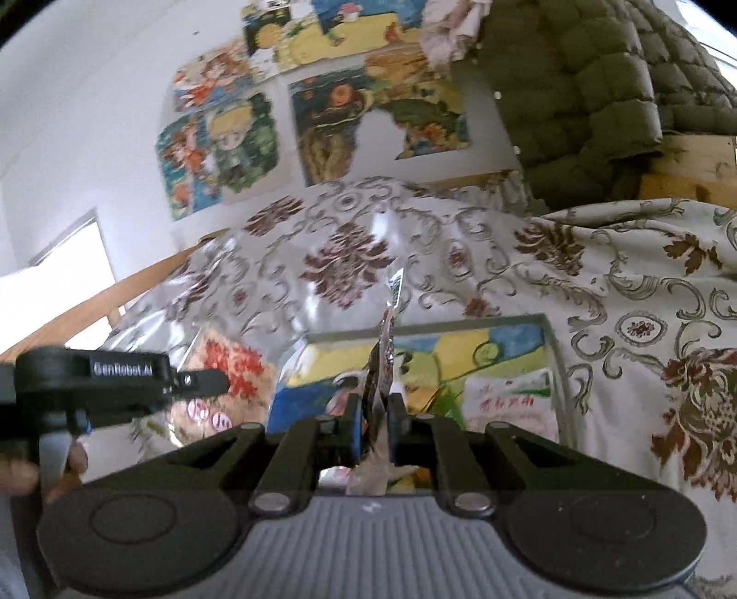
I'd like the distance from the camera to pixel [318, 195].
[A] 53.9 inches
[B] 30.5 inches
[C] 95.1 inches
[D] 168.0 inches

B

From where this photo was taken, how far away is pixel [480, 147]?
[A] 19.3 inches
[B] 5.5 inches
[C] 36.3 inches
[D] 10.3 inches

C

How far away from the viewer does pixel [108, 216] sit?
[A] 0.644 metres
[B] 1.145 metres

B

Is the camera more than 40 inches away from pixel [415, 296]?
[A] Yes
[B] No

B

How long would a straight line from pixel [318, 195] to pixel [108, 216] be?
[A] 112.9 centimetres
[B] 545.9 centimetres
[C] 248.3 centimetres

A

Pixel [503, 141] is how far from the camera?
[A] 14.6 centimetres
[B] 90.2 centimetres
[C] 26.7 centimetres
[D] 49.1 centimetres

B

